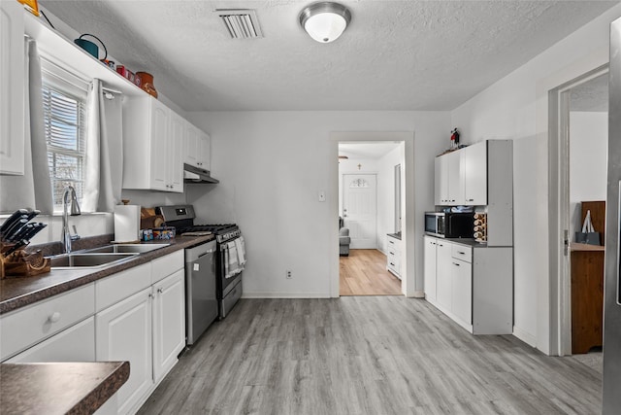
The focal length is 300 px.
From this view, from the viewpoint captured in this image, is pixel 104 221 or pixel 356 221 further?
pixel 356 221

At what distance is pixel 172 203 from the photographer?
3.65 metres

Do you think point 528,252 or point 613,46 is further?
point 528,252

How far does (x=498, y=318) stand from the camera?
2.89m

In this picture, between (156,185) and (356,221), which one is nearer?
(156,185)

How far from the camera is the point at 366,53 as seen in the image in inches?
99.7

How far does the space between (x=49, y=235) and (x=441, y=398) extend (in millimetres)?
2674

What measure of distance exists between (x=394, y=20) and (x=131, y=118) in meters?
2.20

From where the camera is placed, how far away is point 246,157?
4.09 meters

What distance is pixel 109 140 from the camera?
2455mm

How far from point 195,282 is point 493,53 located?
3189 millimetres

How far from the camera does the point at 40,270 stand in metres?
1.39

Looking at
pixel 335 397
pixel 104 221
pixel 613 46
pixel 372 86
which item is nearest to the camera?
pixel 613 46

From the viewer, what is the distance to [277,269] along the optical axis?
4062mm

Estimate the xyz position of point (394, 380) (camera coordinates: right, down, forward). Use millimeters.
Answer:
(594, 1222, 2139)

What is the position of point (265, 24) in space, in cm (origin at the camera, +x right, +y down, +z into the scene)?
(-32, -128, 212)

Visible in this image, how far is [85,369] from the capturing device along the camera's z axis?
50 cm

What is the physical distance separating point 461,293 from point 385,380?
141cm

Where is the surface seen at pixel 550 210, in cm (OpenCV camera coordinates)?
(197, 2, 249)

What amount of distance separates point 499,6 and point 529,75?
1086 mm

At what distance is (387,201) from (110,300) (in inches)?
272

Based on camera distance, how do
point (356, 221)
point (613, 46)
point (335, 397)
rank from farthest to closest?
point (356, 221) → point (335, 397) → point (613, 46)

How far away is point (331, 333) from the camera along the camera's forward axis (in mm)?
2904
